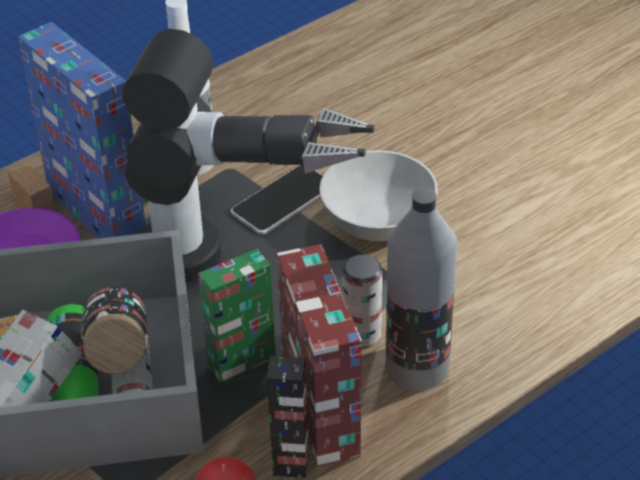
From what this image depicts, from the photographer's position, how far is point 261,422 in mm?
1908

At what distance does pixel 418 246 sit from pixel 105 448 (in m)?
0.476

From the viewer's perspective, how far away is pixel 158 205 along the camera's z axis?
203.4 centimetres

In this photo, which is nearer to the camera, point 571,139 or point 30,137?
point 571,139

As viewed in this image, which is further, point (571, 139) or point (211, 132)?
point (571, 139)

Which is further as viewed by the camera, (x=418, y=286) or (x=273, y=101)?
(x=273, y=101)

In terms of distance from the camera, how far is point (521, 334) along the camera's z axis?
201.5 cm

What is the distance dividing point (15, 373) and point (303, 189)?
61.1cm

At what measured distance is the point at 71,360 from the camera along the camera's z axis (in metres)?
1.866

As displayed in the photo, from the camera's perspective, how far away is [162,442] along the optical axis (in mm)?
1848

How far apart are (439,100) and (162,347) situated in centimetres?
69.5

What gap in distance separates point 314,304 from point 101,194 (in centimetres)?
47.0

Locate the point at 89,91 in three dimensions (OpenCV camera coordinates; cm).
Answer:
(-31.2, -20.1, 195.5)

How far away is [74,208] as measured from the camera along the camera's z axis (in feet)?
7.203

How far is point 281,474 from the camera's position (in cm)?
183.8

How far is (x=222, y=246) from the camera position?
2157 mm

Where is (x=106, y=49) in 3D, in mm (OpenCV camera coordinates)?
(-578, -516, 3903)

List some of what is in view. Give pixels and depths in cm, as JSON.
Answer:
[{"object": "can", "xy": [364, 296], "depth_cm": 192.9}, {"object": "bowl", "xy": [373, 192], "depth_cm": 222.4}]
